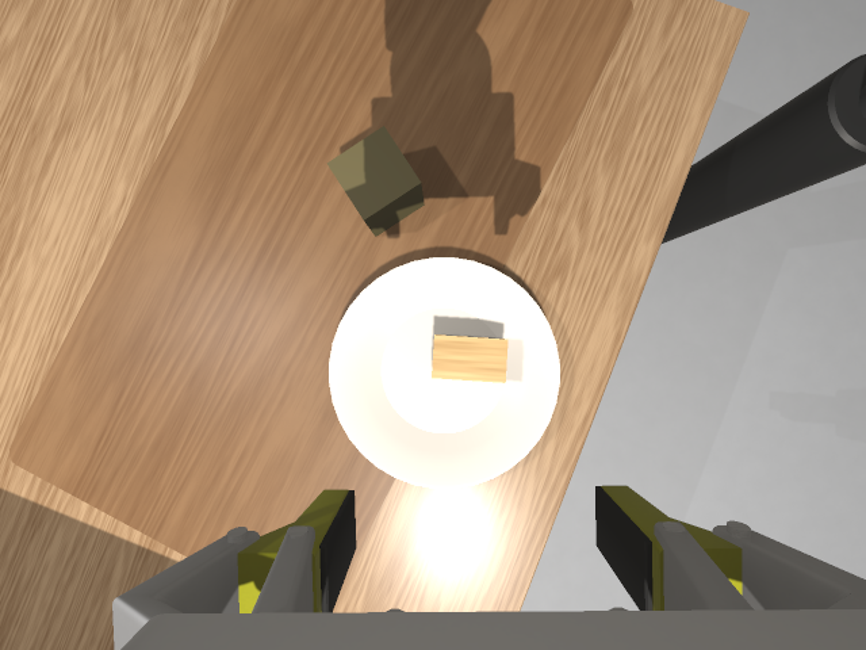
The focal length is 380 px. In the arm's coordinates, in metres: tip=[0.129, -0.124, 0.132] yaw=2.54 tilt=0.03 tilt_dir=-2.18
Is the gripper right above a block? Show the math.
Block: pixel (470, 358)
Going straight down, the gripper lands at: (453, 394)
Gap right in the image ≈ 0.014 m
Gap up in the image ≈ 0.035 m
Image right, in the arm's axes = (cos(yaw), sin(yaw)) = (cos(2.54), sin(2.54)) = (-0.824, 0.566)
Image up, in the arm's axes = (-sin(yaw), cos(yaw)) = (-0.566, -0.824)
Move = gap right × image right + gap up × image up = 0.014 × (-0.824, 0.566) + 0.035 × (-0.566, -0.824) = (-0.031, -0.021) m
Goal = tip + move = (0.129, -0.124) + (-0.031, -0.021) = (0.098, -0.145) m
Distance to move = √((-0.031)² + (-0.021)²) = 0.037 m
Lined up (within 0.02 m)? 0.037 ≥ 0.02, so no
